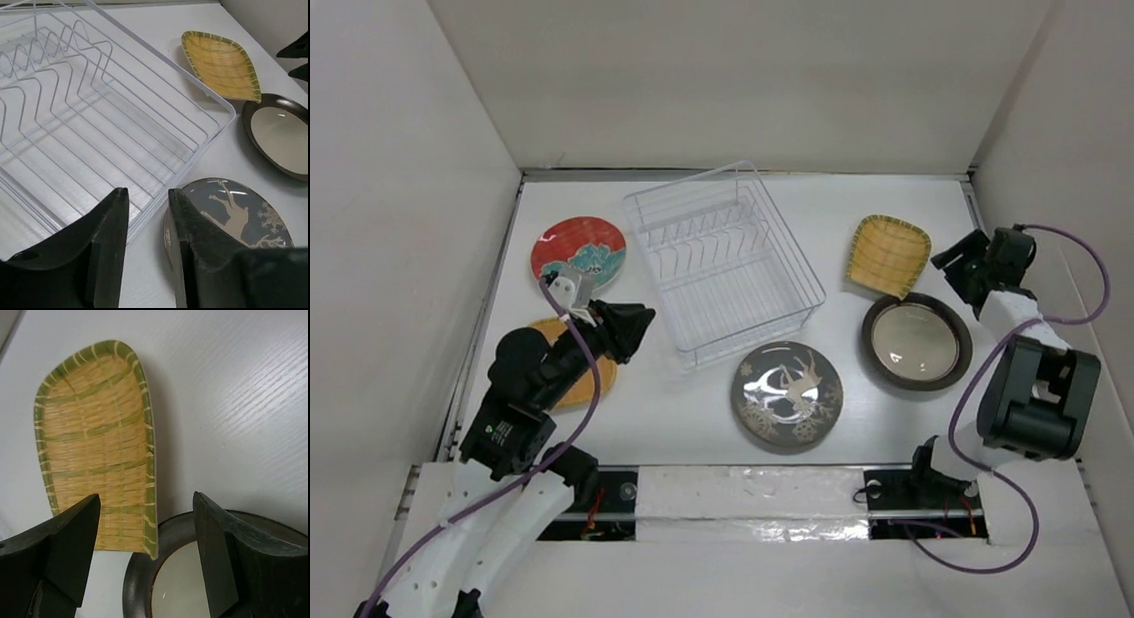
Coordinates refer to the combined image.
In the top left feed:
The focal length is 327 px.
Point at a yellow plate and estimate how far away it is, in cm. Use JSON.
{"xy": [222, 63], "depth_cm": 72.6}
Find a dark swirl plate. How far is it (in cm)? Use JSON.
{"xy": [249, 216], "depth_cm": 51.1}
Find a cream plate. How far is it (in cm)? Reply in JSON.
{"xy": [290, 138], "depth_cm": 66.4}
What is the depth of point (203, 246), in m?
0.08
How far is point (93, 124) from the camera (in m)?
0.53
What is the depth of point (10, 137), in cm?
47.0
